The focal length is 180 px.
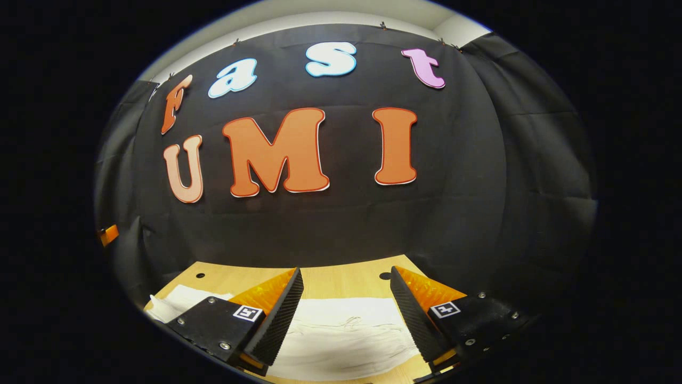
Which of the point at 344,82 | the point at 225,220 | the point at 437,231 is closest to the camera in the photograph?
the point at 344,82

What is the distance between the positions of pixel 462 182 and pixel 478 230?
266mm

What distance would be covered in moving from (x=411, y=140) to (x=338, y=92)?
0.330m

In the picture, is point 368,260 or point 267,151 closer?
point 267,151

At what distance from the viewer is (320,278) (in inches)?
23.77

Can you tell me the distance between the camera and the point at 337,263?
2.317 feet

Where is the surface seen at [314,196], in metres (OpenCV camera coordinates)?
(-0.097, 0.001, 0.586)

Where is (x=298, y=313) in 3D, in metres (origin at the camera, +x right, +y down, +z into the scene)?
(-0.129, 0.395, 0.381)

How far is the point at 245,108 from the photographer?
1.459 ft

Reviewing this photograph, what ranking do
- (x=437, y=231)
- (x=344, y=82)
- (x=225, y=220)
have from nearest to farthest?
(x=344, y=82) → (x=225, y=220) → (x=437, y=231)

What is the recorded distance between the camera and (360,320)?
34.6 centimetres

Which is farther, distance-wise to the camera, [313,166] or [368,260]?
[368,260]

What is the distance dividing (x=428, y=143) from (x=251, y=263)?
0.965 metres

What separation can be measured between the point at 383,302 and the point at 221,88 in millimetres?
1014

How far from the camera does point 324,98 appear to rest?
1.573 feet

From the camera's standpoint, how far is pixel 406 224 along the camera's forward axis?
0.690 metres

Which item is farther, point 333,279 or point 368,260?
point 368,260

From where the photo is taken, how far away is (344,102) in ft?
1.620

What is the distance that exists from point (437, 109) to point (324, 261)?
0.890m

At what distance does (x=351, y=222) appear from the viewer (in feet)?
2.105

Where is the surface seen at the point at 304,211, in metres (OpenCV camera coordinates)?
(-0.135, 0.062, 0.600)

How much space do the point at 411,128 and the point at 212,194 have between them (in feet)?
2.674

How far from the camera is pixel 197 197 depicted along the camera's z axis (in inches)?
20.26
